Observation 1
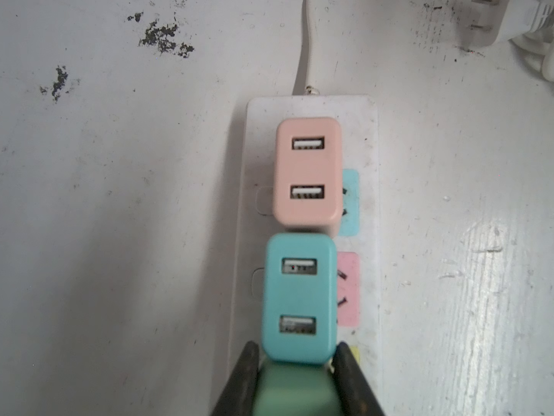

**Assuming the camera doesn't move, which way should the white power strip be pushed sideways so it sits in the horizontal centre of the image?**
Left

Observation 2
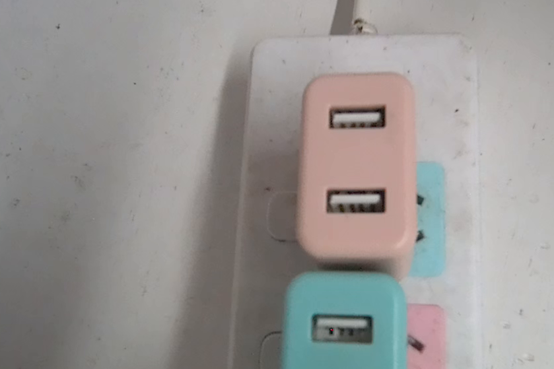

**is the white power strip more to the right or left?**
Right

